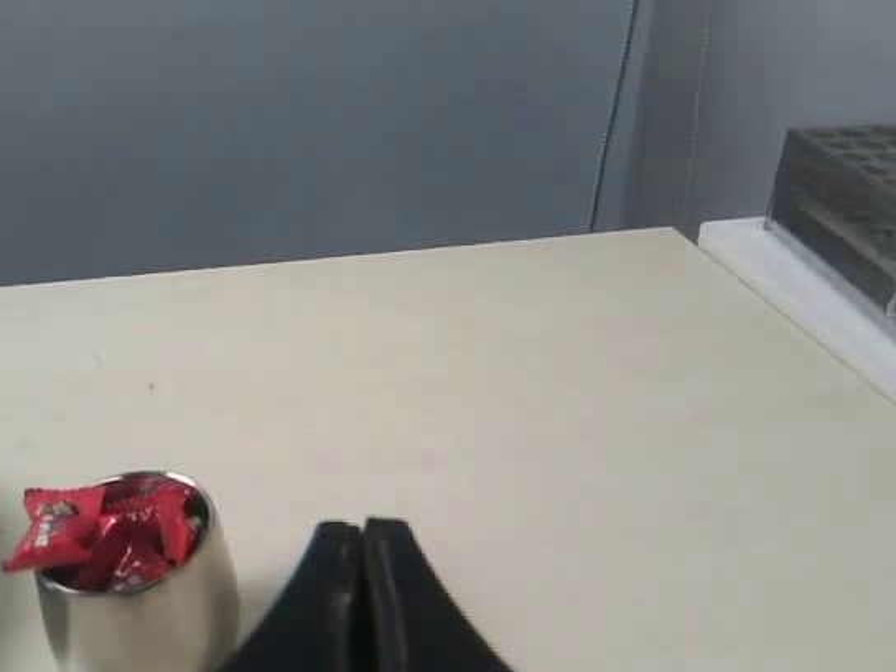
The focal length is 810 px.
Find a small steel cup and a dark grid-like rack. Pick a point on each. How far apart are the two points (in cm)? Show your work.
Small steel cup: at (147, 626), depth ≈ 28.9 cm
Dark grid-like rack: at (842, 180), depth ≈ 56.9 cm
Gap across the image ≈ 46.3 cm
Depth gap = 56.9 − 28.9 = 28.0 cm
Straight-line distance = √(gap across the image² + depth gap²) = √(46.3² + 28.0²) = 54.1 cm
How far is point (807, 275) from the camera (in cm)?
60.5
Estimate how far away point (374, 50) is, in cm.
82.9
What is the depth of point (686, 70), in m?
0.914
